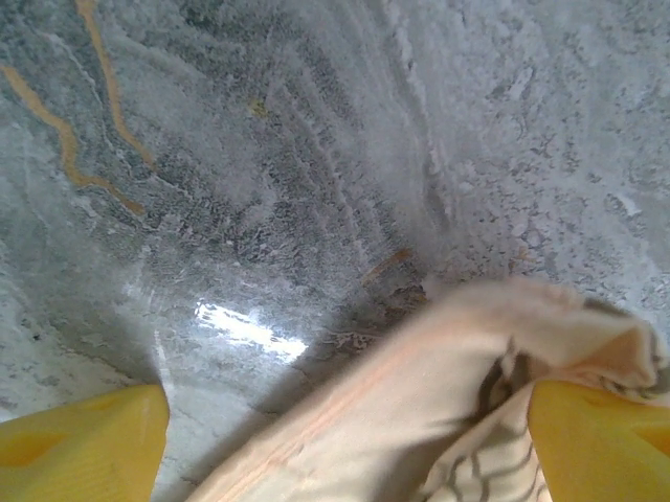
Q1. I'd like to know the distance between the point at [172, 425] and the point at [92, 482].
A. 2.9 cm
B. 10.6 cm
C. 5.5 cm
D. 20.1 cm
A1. A.

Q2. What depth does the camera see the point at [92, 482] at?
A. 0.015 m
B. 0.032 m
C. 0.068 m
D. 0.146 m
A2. C.

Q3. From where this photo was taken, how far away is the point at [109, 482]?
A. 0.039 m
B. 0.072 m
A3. B.

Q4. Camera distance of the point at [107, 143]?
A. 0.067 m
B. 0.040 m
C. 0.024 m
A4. A.

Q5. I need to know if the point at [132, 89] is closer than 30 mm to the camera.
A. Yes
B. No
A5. B.

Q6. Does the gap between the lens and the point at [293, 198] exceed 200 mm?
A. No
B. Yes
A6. A.

